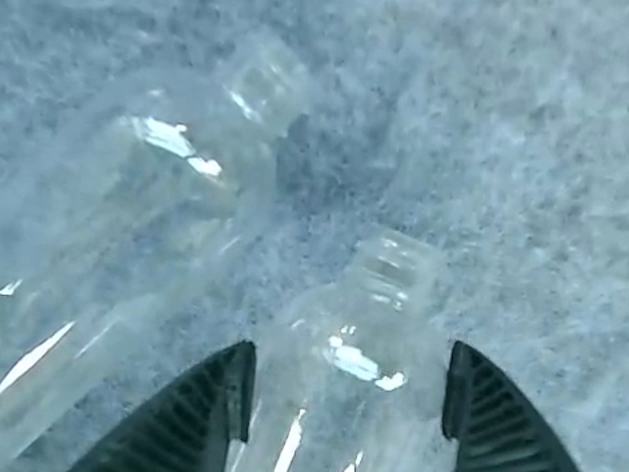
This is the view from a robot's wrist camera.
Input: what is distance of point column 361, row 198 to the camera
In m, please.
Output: 0.137 m
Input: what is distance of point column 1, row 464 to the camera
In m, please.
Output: 0.152 m
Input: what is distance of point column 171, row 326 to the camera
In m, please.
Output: 0.144 m
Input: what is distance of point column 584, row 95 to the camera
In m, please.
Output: 0.131 m
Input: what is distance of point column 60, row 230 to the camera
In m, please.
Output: 0.143 m
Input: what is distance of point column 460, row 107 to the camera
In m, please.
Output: 0.133 m
